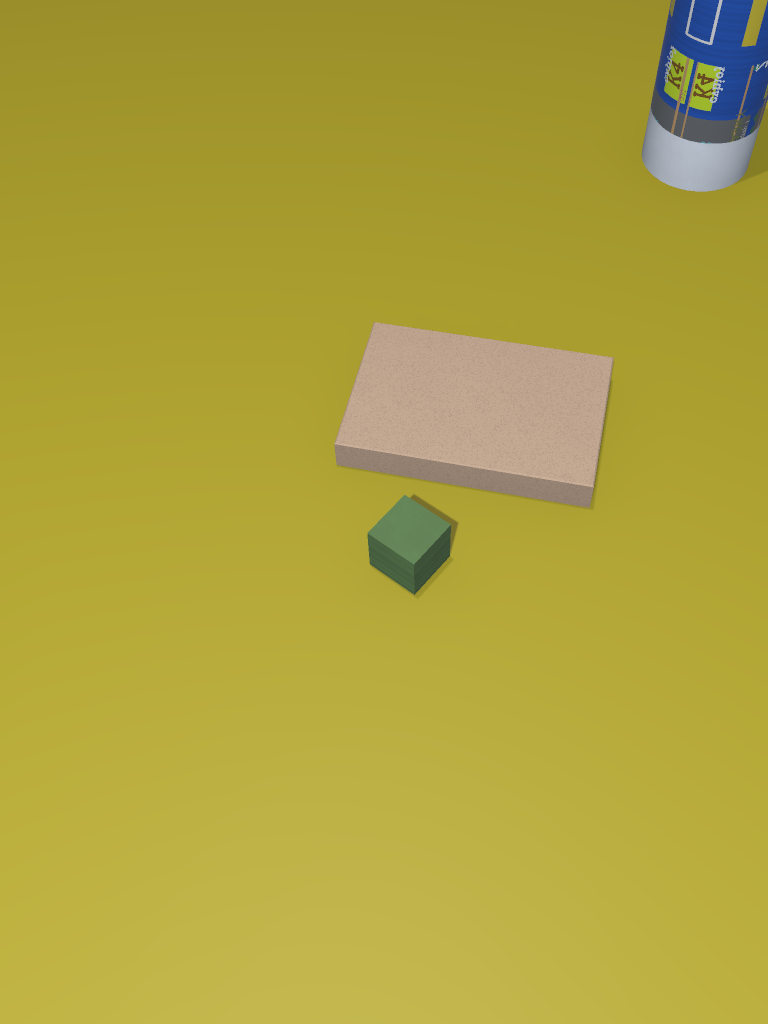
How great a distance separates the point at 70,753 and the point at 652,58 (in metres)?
0.680

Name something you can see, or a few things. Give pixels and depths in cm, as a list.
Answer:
- box [477,413]: 63.2 cm

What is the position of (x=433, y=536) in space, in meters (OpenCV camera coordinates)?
(0.026, 0.013, 0.573)

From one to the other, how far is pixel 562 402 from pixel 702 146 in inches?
9.37

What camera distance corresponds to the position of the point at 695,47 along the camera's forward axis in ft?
2.251

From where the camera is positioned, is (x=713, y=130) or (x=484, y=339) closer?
(x=484, y=339)

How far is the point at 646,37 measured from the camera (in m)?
0.874

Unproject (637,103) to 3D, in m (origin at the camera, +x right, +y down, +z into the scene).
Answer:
(0.193, -0.310, 0.826)

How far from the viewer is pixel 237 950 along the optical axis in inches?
19.26

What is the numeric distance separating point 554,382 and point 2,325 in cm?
36.2

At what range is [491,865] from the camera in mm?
507

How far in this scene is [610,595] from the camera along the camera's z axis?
23.07 inches

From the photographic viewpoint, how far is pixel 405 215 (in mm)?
763

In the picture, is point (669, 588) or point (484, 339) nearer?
point (669, 588)

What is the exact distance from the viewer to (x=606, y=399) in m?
0.635

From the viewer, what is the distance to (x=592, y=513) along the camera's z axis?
616 mm

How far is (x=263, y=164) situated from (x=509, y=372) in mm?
281

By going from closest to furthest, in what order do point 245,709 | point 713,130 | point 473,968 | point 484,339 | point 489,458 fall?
point 473,968
point 245,709
point 489,458
point 484,339
point 713,130
